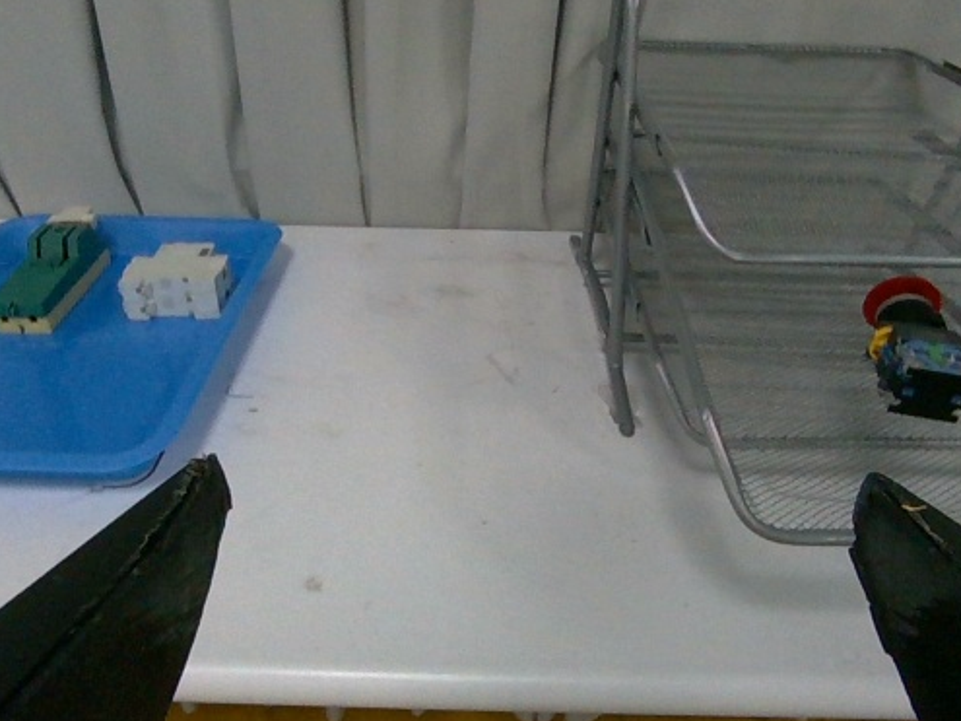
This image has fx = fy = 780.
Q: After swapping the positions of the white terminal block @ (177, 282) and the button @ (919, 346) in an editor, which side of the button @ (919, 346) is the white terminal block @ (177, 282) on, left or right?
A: right
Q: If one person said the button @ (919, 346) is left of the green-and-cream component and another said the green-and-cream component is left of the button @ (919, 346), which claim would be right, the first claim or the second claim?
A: the second claim
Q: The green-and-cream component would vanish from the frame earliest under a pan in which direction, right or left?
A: right
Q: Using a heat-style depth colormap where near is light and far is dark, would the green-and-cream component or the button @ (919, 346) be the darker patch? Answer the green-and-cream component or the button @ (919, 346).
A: the green-and-cream component
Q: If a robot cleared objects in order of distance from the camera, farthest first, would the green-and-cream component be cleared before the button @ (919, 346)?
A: yes
